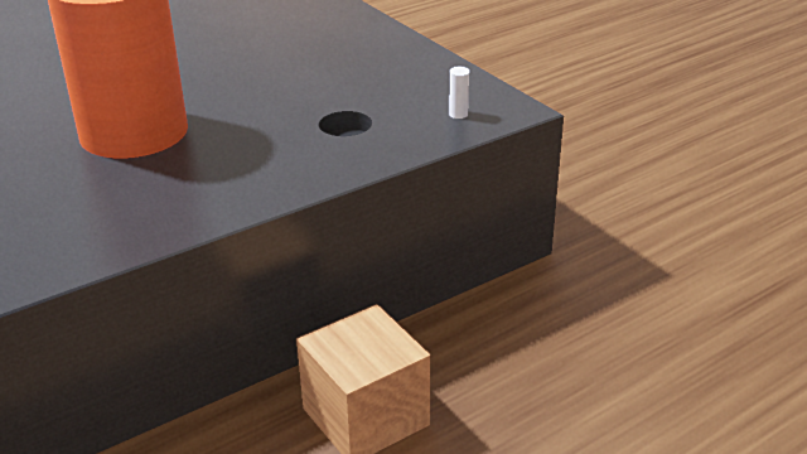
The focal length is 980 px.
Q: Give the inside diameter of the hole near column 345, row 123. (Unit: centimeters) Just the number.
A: 1.6
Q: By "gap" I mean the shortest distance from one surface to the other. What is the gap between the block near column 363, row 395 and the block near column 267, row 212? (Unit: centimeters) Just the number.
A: 1.6
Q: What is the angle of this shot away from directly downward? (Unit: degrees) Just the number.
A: 56
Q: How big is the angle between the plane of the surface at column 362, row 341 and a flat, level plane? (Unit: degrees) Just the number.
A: 0
